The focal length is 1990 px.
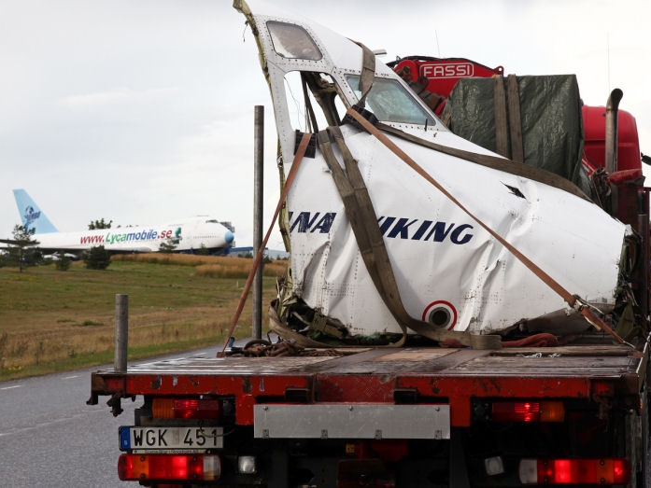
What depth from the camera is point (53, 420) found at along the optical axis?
74.6 ft

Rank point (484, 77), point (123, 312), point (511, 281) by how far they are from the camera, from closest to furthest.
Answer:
point (123, 312) < point (511, 281) < point (484, 77)

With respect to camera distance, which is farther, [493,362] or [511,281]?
[511,281]

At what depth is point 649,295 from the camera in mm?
16374

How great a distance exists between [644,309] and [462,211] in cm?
353

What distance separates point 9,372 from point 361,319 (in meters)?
25.1

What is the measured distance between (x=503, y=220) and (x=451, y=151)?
3.53ft

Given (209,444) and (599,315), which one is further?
(599,315)

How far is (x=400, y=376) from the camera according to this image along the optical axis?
8.40 meters

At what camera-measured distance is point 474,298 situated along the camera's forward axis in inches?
488

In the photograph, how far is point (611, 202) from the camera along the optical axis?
16.2m

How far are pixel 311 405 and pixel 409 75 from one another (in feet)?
30.7

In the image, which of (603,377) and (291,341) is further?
(291,341)

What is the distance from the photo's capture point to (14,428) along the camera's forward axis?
2158cm

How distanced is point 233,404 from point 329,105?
239 inches

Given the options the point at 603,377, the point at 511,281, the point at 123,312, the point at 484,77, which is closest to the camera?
the point at 603,377

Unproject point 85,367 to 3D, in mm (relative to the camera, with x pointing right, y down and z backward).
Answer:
(-4700, 2414, -39001)

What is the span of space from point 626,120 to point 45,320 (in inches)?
2417

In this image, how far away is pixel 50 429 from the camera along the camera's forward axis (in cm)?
2128

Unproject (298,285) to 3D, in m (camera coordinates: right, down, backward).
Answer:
(-0.18, 0.27, -12.91)

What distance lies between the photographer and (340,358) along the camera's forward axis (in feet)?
35.7

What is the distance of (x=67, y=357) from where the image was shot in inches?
1735

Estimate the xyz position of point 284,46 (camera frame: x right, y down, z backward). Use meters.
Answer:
(-0.29, -1.39, -13.94)
